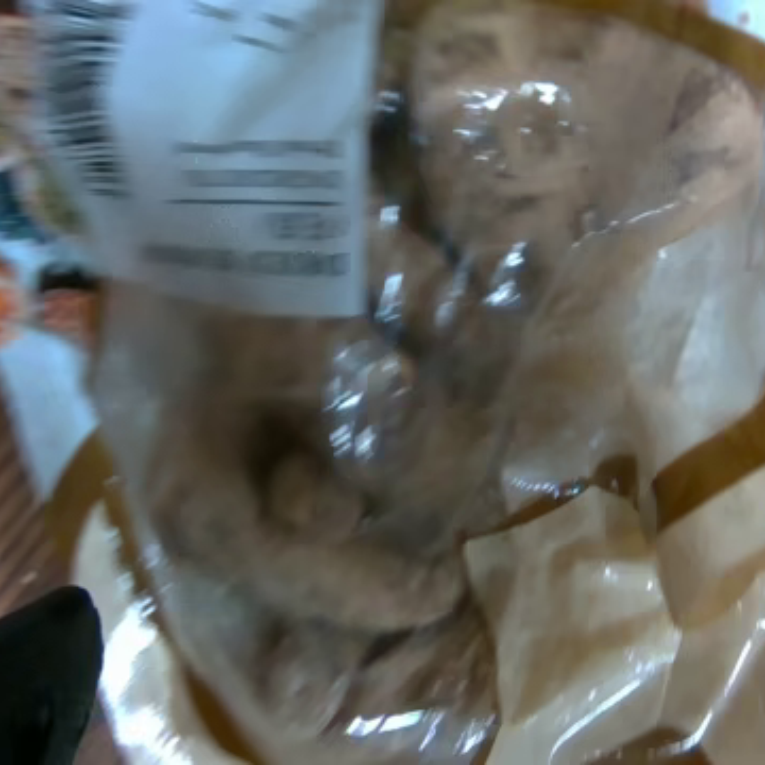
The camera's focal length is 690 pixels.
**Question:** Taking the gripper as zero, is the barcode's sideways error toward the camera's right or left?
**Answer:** left

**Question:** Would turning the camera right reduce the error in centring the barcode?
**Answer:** no

